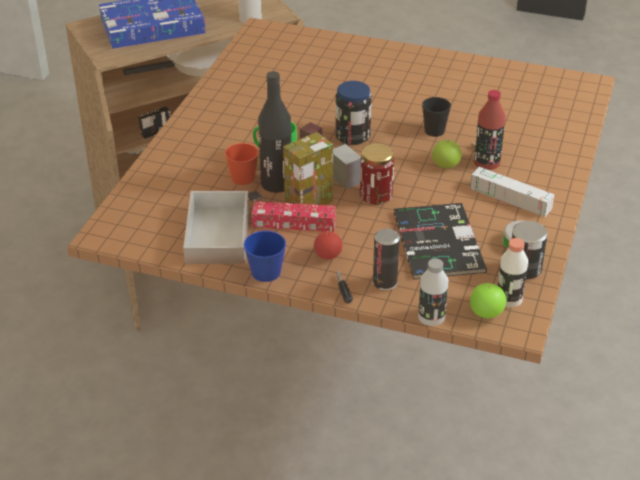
The cup at (x=265, y=254): how wide?
Answer:
The cup at (x=265, y=254) is approximately 8 centimeters in width.
How far off is the cup at (x=265, y=254) from whoever took this picture?
Answer:
The cup at (x=265, y=254) appears at a camera distance of 250 centimeters.
How far should the jaws open to grab the bottle at (x=433, y=294)?
Answer:
Measured across, the bottle at (x=433, y=294) comes to 5 centimeters.
Estimate the actual length of the cup at (x=265, y=254).
Answer:
From one end to the other, the cup at (x=265, y=254) is roughly 11 centimeters.
